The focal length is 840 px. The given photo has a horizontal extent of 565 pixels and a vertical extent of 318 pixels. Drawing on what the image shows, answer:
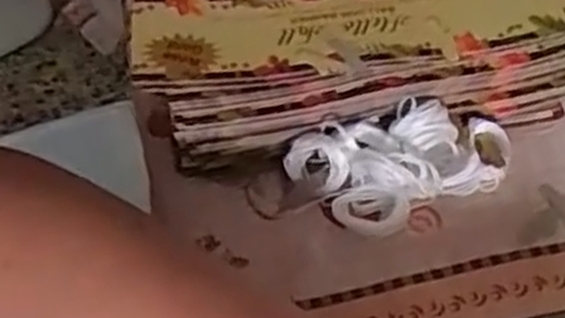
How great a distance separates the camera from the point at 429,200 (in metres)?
0.393

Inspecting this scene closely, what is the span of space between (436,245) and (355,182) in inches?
1.90

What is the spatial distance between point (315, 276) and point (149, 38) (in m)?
0.131

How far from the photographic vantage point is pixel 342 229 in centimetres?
39.3

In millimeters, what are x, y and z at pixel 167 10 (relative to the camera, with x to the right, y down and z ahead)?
(-52, -68, 401)

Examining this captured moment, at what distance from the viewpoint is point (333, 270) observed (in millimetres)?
384

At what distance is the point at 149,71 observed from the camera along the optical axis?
1.243 ft

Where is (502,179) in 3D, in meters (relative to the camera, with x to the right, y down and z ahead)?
(0.105, 0.010, 0.395)

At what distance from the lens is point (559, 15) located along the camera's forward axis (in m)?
0.378

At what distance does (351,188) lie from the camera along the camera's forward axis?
1.298ft

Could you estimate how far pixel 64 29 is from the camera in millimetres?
1424

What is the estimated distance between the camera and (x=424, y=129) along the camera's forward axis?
0.386 meters

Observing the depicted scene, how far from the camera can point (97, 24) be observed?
804mm

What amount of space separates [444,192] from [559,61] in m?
0.082

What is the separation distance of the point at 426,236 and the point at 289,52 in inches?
4.16

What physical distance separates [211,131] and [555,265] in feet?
0.548

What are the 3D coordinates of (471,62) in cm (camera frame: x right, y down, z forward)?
(8.6, -4.4, 38.0)

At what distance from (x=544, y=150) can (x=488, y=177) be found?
4.0 cm
